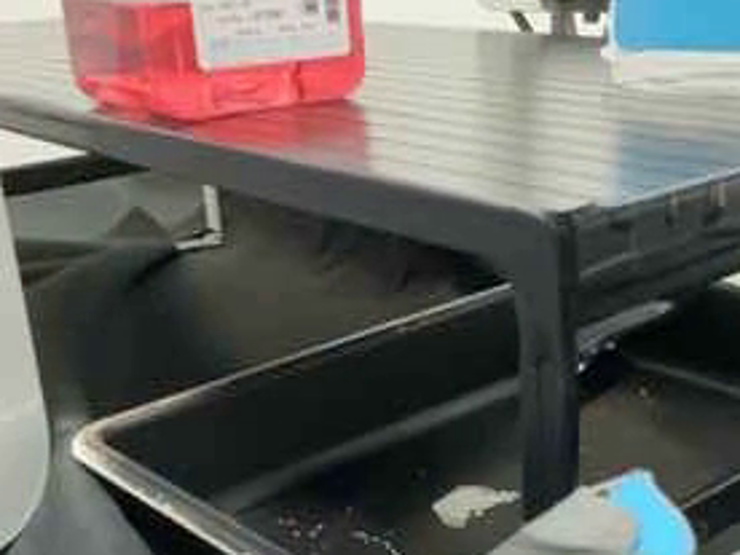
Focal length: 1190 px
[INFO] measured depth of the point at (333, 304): 67 cm.
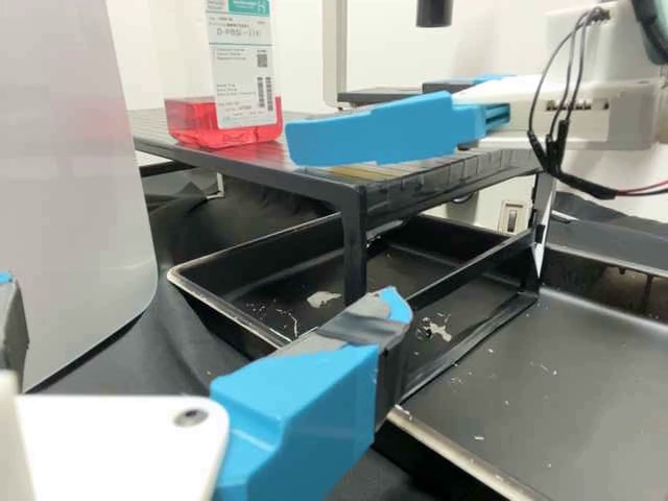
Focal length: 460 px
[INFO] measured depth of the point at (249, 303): 44 cm.
